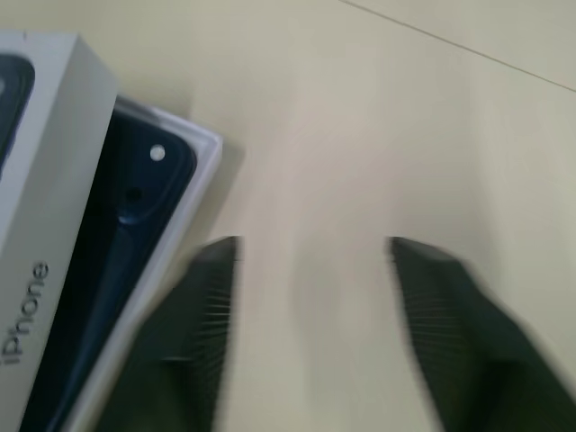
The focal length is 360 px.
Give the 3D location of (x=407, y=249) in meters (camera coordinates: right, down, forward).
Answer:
(0.032, 0.009, 0.091)

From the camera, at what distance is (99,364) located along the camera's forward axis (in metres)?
0.130

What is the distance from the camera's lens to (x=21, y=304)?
0.102 meters

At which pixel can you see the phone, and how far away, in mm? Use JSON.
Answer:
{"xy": [136, 193], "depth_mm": 144}

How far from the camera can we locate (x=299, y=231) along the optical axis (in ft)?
0.529

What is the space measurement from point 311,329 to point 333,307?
13 mm

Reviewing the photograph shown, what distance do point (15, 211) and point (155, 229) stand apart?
52 millimetres

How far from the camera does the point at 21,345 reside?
104mm

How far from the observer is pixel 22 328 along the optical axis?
0.103 meters

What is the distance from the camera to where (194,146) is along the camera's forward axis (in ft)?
0.521

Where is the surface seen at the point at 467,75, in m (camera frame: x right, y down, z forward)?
(0.111, -0.085, 0.212)

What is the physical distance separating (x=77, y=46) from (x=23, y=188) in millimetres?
47

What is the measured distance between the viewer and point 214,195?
0.532 feet

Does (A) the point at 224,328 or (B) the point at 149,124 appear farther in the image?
(B) the point at 149,124

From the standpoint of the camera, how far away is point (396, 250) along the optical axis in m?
0.098

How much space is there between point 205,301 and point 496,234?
0.532ft

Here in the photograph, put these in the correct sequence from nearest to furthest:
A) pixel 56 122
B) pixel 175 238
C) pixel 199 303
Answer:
pixel 199 303 → pixel 56 122 → pixel 175 238
